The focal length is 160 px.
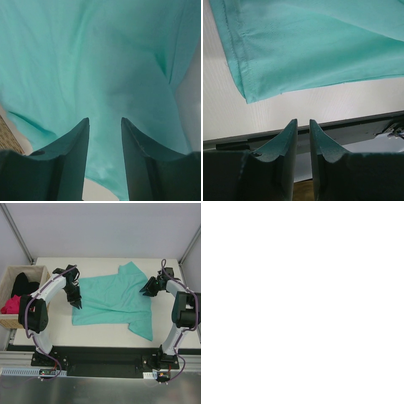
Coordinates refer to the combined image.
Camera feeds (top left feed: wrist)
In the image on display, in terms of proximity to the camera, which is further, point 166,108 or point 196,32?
point 166,108

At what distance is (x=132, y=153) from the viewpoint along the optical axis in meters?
0.092

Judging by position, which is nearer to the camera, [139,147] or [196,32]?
[139,147]

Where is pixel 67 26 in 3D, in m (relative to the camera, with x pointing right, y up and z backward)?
(-0.034, 0.078, -0.172)

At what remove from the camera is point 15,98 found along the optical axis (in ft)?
1.297

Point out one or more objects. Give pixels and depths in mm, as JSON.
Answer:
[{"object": "teal cloth", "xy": [97, 63], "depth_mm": 172}]

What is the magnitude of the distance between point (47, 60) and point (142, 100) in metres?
0.149

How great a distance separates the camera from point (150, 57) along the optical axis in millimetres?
136

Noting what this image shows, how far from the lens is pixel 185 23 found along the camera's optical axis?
112 millimetres

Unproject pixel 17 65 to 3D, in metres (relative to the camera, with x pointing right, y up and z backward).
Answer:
(-0.154, 0.065, -0.305)

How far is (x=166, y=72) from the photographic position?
0.444 ft

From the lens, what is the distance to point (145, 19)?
0.124 m

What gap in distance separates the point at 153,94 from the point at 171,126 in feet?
0.122

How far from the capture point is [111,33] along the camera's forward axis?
0.146 m

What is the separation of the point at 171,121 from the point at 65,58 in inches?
5.59

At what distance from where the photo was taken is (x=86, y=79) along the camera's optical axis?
0.640 ft

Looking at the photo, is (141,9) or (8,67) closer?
(141,9)

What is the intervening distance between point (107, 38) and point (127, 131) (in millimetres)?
88
